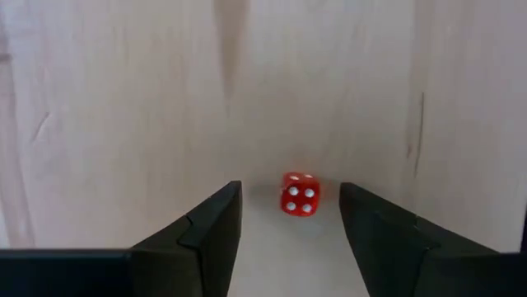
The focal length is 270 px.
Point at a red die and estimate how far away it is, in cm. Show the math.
Pixel: (300, 194)
Edges: (298, 215), (303, 173)
Span in the image = sqrt((303 - 298)^2 + (215 - 173)^2) = 42 px
Real span: about 1.7 cm
Distance from the camera = focal length * real span / span in the image = 270 * 1.7 / 42 = 10.9 cm
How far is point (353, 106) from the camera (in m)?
0.107
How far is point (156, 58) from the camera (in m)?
0.106
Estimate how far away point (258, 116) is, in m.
0.109
